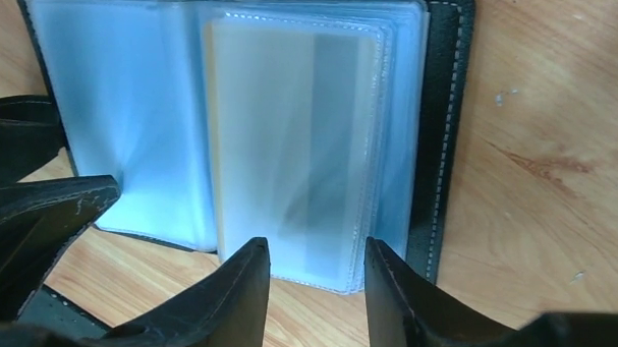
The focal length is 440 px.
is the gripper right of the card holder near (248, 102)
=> yes
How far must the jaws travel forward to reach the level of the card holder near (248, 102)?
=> 3.0 centimeters from the fingertips.
